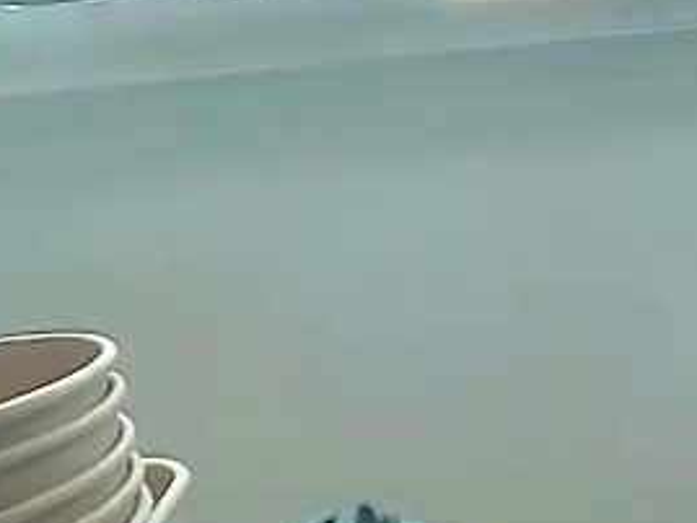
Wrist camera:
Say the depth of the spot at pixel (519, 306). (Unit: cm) 47.5
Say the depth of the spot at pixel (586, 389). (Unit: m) 0.478
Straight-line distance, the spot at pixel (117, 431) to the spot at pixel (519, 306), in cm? 28.0
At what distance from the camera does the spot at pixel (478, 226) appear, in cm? 47.0
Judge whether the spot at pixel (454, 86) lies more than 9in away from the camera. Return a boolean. true
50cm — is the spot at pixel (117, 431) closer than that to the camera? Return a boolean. true
